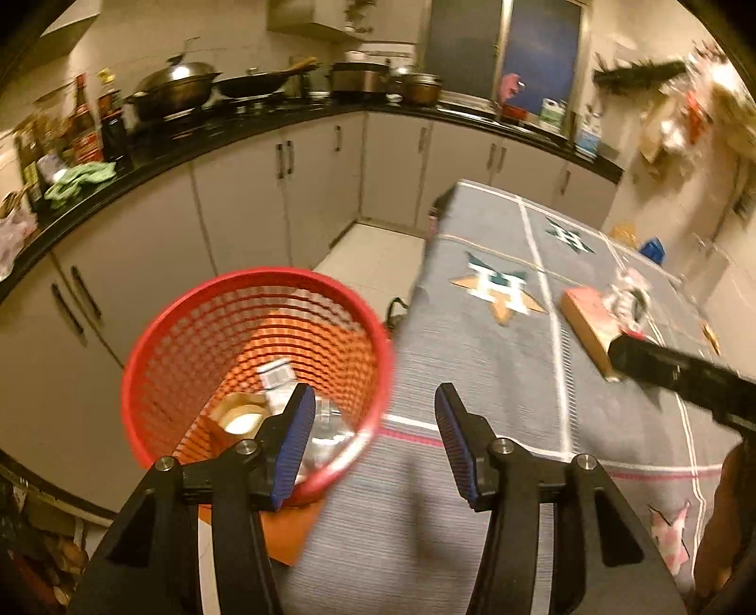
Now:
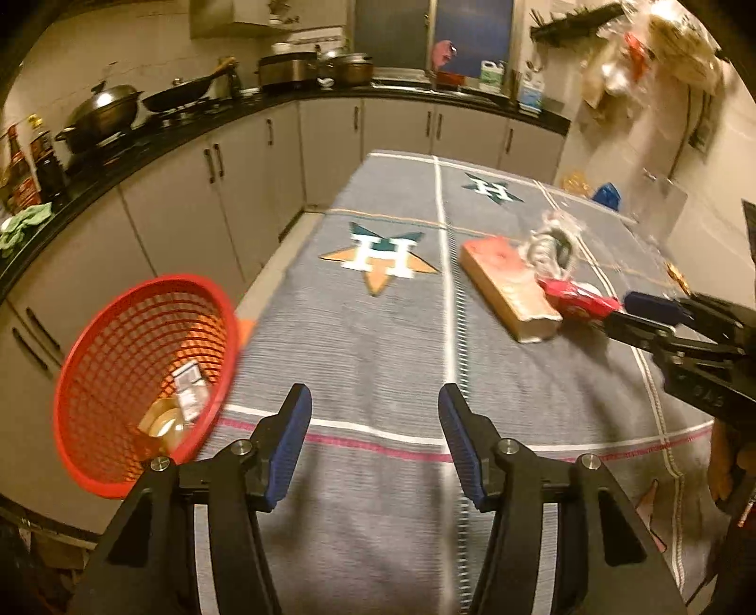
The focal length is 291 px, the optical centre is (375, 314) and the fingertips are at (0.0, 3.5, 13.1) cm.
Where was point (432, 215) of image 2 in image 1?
[529, 256]
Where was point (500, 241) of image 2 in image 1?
[591, 291]
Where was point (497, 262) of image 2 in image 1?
[592, 310]
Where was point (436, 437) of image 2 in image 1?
[558, 451]
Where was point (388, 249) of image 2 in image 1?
[503, 283]
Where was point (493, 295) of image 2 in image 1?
[589, 338]
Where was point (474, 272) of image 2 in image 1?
[573, 316]
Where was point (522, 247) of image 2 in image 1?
[607, 299]
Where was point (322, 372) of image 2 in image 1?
[473, 389]
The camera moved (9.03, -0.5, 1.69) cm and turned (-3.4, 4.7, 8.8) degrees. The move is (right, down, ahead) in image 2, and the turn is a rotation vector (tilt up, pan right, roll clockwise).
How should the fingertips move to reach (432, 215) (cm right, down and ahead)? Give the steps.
Match in image 1: (529, 256)
Lens distortion: too large to triangulate
Estimated depth: about 32.5 cm
Right of the camera: about 6.7 cm
Down from the camera: about -11.6 cm
From the fingertips = (right, down, depth) - fingertips = (6.7, -11.6, 32.5) - (0.0, 3.5, 13.1) = (6.7, -15.1, 19.4) cm
Between the fingers? no
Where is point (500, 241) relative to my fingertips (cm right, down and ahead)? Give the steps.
Match in image 1: (591, 291)
Lens distortion: too large to triangulate
Estimated depth: about 25.2 cm
Right of the camera: about 11.9 cm
Down from the camera: about -6.9 cm
From the fingertips = (right, down, depth) - fingertips = (11.9, -6.9, 25.2) - (0.0, 3.5, 13.1) = (11.9, -10.4, 12.1) cm
Between the fingers? no
